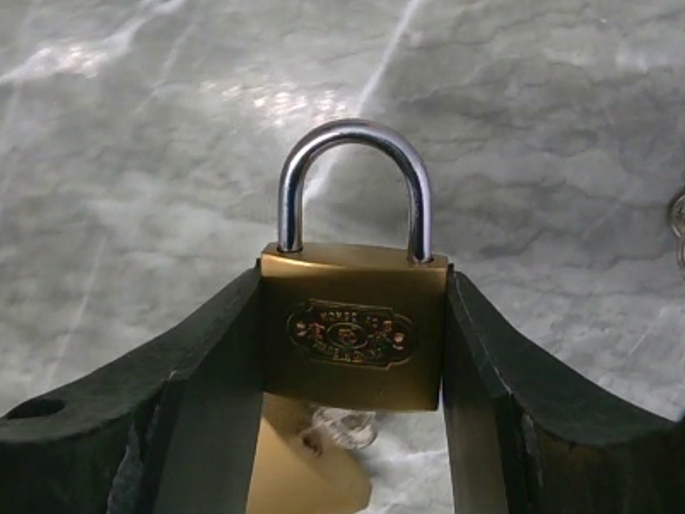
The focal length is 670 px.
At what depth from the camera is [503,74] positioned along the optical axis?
0.470 feet

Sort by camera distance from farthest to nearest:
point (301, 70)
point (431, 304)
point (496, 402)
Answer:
point (301, 70), point (431, 304), point (496, 402)

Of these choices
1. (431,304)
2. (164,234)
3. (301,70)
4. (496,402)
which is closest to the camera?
(496,402)

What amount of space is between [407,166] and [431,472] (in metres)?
0.118

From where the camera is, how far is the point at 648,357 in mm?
170

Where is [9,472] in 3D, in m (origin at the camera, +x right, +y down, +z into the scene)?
(-0.024, 0.015, 0.050)

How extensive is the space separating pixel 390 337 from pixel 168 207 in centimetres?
8.0

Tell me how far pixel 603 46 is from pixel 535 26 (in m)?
0.015

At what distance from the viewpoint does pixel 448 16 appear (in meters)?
0.140

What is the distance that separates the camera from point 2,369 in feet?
0.775

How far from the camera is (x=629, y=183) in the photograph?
14.8 cm

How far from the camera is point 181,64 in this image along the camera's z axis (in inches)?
6.36

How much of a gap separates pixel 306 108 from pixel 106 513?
111 millimetres

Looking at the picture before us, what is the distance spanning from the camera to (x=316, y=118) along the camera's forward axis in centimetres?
16.0

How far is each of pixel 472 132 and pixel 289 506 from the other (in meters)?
0.128

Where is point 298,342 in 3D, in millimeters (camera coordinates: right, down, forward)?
(-9, 17, 141)

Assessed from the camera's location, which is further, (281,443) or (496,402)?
(281,443)

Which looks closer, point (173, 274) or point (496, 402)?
point (496, 402)

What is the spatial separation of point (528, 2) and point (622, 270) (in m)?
0.068

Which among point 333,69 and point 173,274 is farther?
point 173,274

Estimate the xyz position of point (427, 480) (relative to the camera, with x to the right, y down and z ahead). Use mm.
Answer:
(27, 68, 212)

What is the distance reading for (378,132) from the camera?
0.126 metres

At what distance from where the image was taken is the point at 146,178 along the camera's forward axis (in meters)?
0.181
